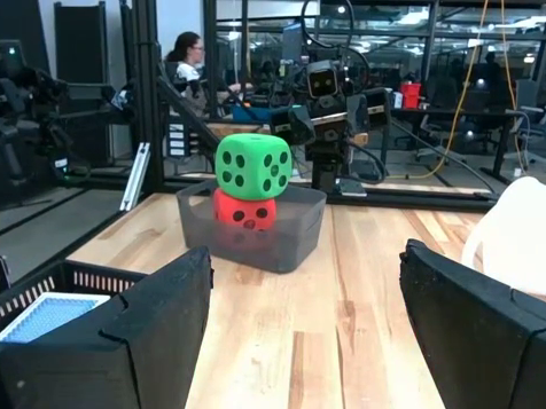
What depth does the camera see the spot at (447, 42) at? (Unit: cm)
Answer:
Approximately 392.4 centimeters.
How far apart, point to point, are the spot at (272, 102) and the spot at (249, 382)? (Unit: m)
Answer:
Roughly 1.494 meters.
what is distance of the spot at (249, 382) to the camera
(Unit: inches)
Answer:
Roughly 12.6 inches from the viewpoint.
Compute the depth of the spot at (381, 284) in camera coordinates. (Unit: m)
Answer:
Estimated at 0.474 meters.
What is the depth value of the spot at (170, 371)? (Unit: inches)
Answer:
Around 3.0 inches.
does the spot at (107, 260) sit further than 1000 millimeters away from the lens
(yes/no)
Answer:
no
